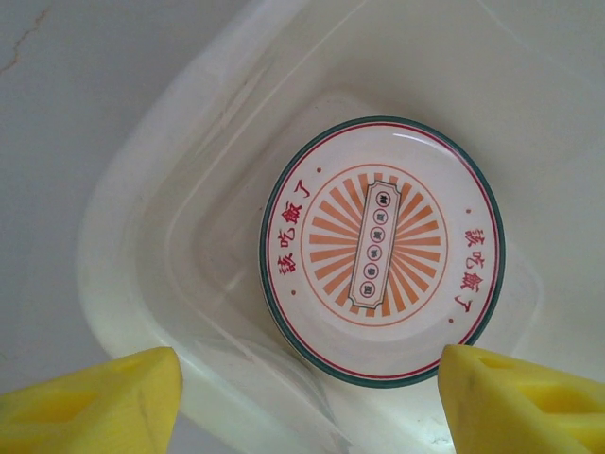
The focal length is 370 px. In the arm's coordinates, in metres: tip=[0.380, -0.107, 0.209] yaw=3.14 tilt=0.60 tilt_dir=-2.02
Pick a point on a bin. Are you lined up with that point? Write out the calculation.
Bin: pixel (143, 237)
Going straight down, the gripper lands at: (236, 297)
Gap right in the picture ≈ -0.042 m
Gap up in the picture ≈ 0.033 m
Picture right, in the arm's axes = (cos(yaw), sin(yaw)) = (cos(3.14), sin(3.14)) = (-1.000, 0.002)
Picture up, in the arm's axes = (-sin(yaw), cos(yaw)) = (-0.002, -1.000)
Move = gap right * picture right + gap up * picture up = -0.042 * (-1.000, 0.002) + 0.033 * (-0.002, -1.000) = (0.042, -0.033) m
Target = tip + move = (0.380, -0.107) + (0.042, -0.033) = (0.422, -0.140) m
Length of the move = sqrt(0.042^2 + (-0.033)^2) = 0.053 m
Lined up (within 0.02 m)? 0.053 >= 0.02, so no
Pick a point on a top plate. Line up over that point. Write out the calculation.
Top plate: pixel (383, 250)
Going straight down, the gripper lands at: (236, 297)
Gap right in the picture ≈ 0.095 m
Gap up in the picture ≈ 0.032 m
Picture right, in the arm's axes = (cos(yaw), sin(yaw)) = (cos(3.14), sin(3.14)) = (-1.000, 0.002)
Picture up, in the arm's axes = (-sin(yaw), cos(yaw)) = (-0.002, -1.000)
Move = gap right * picture right + gap up * picture up = 0.095 * (-1.000, 0.002) + 0.032 * (-0.002, -1.000) = (-0.095, -0.032) m
Target = tip + move = (0.380, -0.107) + (-0.095, -0.032) = (0.285, -0.139) m
Length of the move = sqrt((-0.095)^2 + (-0.032)^2) = 0.100 m
Already lined up (within 0.02 m)? 0.100 >= 0.02, so no
